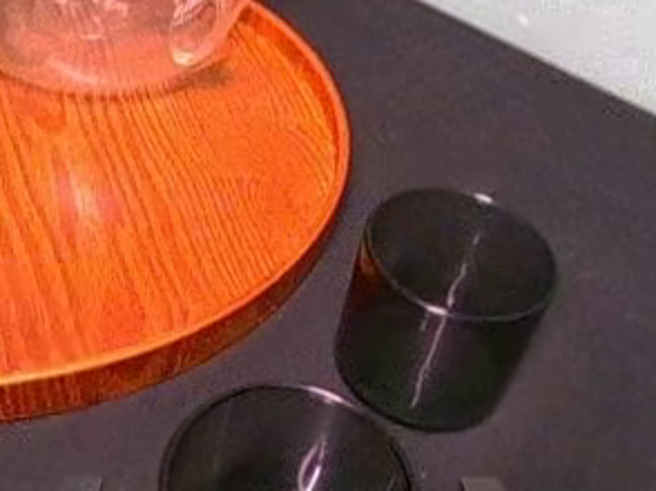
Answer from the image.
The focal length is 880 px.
Prompt: How far is the point at <244, 460> away from the point at <476, 389>, in inches? Use a full sentence.
Response: distance from the point at <244, 460> to the point at <476, 389> is roughly 3.3 inches

Prompt: Which is at a greater distance from the camera, the point at <416, 302> or the point at <248, 23>? Use a full sentence.
Response: Of the point at <416, 302> and the point at <248, 23>, the one sitting further away is the point at <248, 23>.

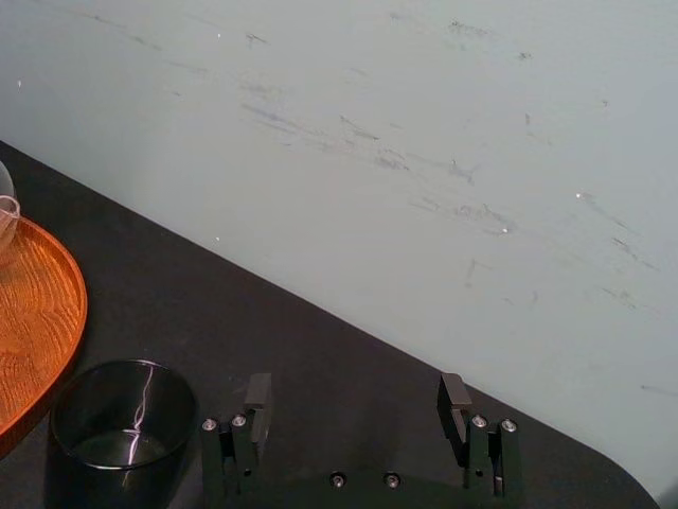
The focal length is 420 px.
Prompt: How far is the point at <326, 39> away from the point at <228, 328>, in inches? Use a full sentence.
Response: distance from the point at <326, 39> to the point at <228, 328> is roughly 10.3 inches

Prompt: Which is at a greater distance from the camera, the point at <102, 414> or the point at <326, 39>? Use a full sentence.
Response: Of the point at <102, 414> and the point at <326, 39>, the one sitting further away is the point at <326, 39>.

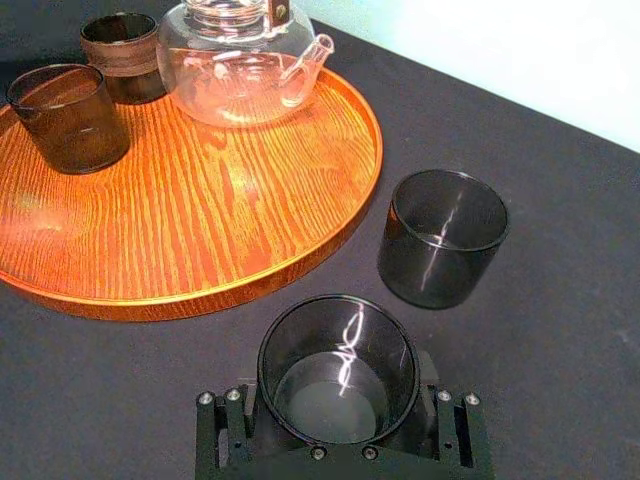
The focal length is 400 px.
Prompt: How far is the point at <476, 270> away from the point at <39, 264>, in inches? Use a full sentence.
Response: distance from the point at <476, 270> to the point at <39, 264> is roughly 10.6 inches

Prompt: Which is at a greater distance from the camera, the point at <476, 270> or the point at <39, 264>? Use a full sentence.
Response: Of the point at <476, 270> and the point at <39, 264>, the one sitting further away is the point at <39, 264>.

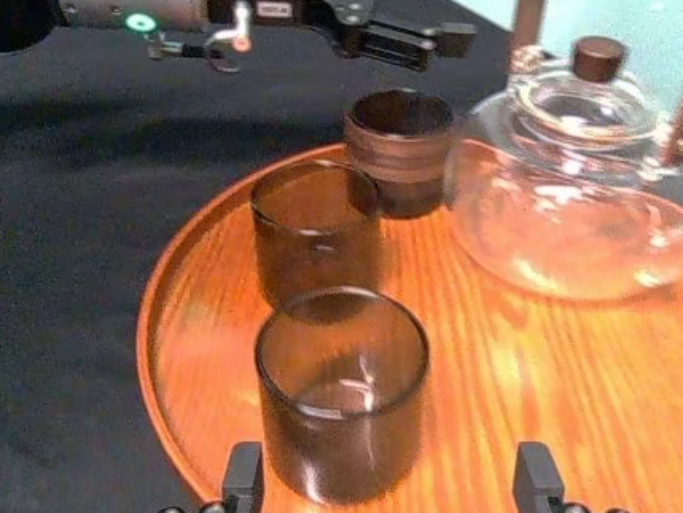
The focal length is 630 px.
Prompt: How far is the point at <88, 78> away from the point at <653, 118>, in inches? Use a full sentence.
Response: distance from the point at <88, 78> to the point at <653, 118> is roughly 19.5 inches

Prompt: Which is at a greater distance from the camera, the point at <88, 78> or the point at <220, 373>? Use a full sentence.
Response: Of the point at <88, 78> and the point at <220, 373>, the one sitting further away is the point at <88, 78>.

